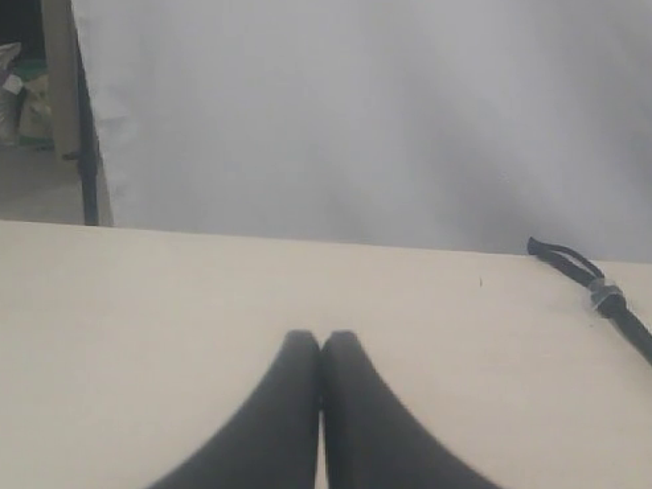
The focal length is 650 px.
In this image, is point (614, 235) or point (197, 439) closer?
point (197, 439)

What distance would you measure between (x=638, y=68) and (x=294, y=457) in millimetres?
1009

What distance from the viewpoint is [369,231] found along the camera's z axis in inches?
40.94

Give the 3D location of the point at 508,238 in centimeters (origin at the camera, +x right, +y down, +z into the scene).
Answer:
(29.0, -1.0, 103.8)

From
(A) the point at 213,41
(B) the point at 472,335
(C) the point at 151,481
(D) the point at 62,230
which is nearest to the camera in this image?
(C) the point at 151,481

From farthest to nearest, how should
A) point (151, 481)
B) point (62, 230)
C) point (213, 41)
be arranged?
1. point (213, 41)
2. point (62, 230)
3. point (151, 481)

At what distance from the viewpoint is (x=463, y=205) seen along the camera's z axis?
1.019m

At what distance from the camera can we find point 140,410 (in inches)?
17.69

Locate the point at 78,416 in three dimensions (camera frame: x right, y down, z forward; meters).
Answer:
(-0.163, 0.114, 0.439)

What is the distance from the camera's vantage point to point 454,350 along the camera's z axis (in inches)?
21.80

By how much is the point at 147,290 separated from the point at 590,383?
1.282ft

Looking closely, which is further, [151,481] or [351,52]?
[351,52]

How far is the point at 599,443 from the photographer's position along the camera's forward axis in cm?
45.8

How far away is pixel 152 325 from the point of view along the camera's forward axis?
551mm

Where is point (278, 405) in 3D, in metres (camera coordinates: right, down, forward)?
(-0.006, 0.021, 0.088)

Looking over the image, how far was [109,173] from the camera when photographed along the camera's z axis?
1.005 metres

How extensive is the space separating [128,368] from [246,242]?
0.846 ft

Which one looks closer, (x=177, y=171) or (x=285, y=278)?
(x=285, y=278)

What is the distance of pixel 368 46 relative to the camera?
0.929 meters

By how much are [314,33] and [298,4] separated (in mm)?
45

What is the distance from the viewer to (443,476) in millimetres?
71

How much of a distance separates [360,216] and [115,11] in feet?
1.530

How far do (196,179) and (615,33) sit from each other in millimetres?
648
